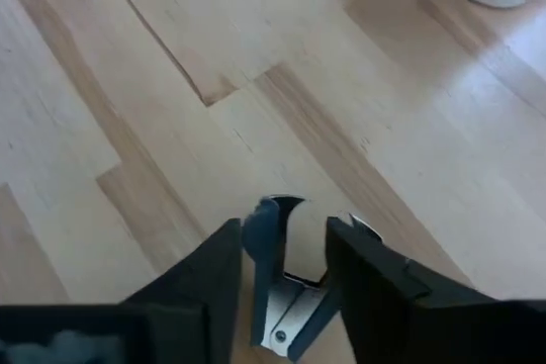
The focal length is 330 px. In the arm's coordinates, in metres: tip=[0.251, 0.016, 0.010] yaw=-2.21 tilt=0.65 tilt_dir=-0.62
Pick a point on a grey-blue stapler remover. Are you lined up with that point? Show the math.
Grey-blue stapler remover: pixel (285, 273)
Spot straight below the gripper: (287, 244)
Error right in the picture ≈ -0.002 m
Error up in the picture ≈ -0.011 m
Picture right, in the arm's axes = (cos(yaw), sin(yaw)) = (cos(-2.21), sin(-2.21)) = (-0.597, -0.803)
Picture up, in the arm's axes = (-sin(yaw), cos(yaw)) = (0.803, -0.597)
Move = error right × picture right + error up × picture up = -0.002 × (-0.597, -0.803) + (-0.011) × (0.803, -0.597) = (-0.008, 0.008) m
New position = tip + move = (0.251, 0.016) + (-0.008, 0.008) = (0.243, 0.024) m
Distance to move = √((-0.008)² + 0.008²) = 0.011 m
Lined up (within 0.02 m)? 0.011 < 0.02, so yes
